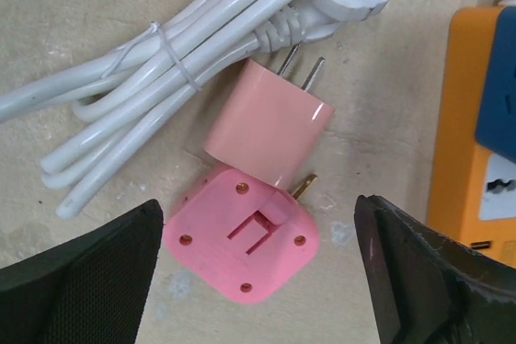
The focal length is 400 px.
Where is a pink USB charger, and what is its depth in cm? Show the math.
Position in the image: (242, 235)
Edges: (216, 289), (322, 66)
Apparent size = sqrt((322 - 216)^2 + (289 - 66)^2) = 247 px
Real size: about 11.7 cm
Distance = focal length * real size / apparent size = 400 * 11.7 / 247 = 18.9 cm
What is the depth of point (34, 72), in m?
0.16
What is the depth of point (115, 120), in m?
0.14
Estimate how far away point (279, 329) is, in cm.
22.5
